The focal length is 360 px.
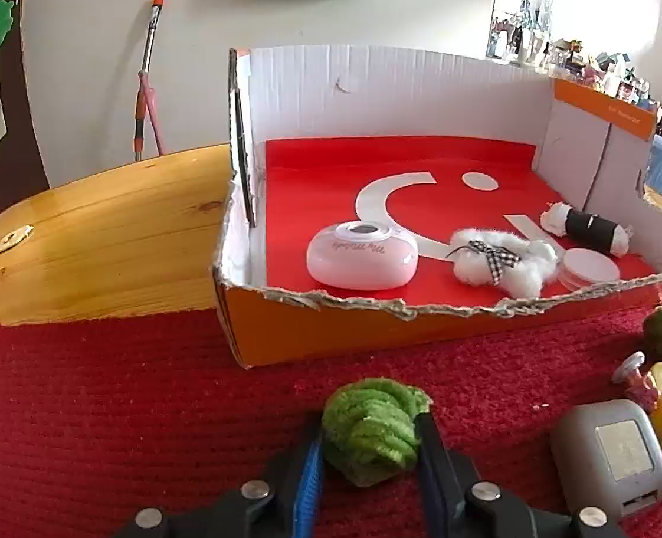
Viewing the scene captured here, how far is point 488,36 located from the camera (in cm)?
107.8

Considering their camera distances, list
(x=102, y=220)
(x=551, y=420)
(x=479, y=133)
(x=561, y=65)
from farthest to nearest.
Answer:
(x=561, y=65)
(x=479, y=133)
(x=102, y=220)
(x=551, y=420)

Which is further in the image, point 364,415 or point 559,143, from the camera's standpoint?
point 559,143

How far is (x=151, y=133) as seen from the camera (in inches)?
43.20

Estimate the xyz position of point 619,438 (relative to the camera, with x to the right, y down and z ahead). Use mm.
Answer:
(104, 57, 89)

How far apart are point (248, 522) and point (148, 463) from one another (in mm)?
72

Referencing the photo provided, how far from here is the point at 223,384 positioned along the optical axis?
0.449 ft

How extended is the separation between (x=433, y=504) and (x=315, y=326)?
0.228 ft

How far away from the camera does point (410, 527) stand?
9.0cm

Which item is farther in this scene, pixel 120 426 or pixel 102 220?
pixel 102 220

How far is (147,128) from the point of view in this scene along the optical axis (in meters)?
1.081

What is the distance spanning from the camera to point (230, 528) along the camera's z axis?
5.9 centimetres

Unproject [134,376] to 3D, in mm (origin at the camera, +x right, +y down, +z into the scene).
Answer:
(-90, 44, 140)

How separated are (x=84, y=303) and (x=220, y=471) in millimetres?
149

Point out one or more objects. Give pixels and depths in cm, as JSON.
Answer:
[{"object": "green scrunchie", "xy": [372, 429], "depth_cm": 9.4}]

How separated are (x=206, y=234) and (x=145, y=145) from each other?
1141 millimetres

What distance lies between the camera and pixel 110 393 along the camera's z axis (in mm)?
132

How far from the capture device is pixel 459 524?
2.35 inches
